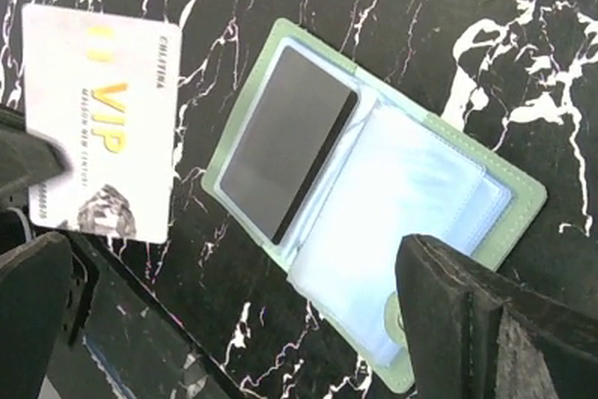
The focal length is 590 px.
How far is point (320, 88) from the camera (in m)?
0.277
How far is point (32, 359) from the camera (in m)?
0.123
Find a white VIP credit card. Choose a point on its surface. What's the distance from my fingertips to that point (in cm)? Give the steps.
Where the fingertips would meet: pixel (232, 244), depth ~ 14.9 cm
White VIP credit card: pixel (101, 74), depth ~ 20.3 cm
Forward = object depth - fingertip depth = 20.3 - 14.9 = 5.4 cm
Right of the fingertips ~ -4.8 cm
Down from the fingertips ~ -5.2 cm
Straight-line distance = sqrt(forward**2 + right**2 + down**2) = sqrt(5.4**2 + (-4.8)**2 + (-5.2)**2) = 8.9 cm
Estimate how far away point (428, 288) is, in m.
0.121
